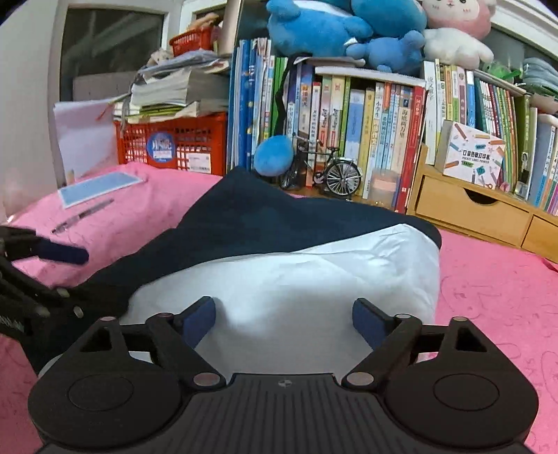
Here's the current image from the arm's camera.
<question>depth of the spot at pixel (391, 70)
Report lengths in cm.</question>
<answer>36.4cm</answer>
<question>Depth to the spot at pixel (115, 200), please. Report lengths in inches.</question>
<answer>15.5in</answer>
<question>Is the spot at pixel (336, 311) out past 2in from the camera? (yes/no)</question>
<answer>yes</answer>
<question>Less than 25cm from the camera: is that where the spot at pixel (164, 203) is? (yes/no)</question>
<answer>no</answer>
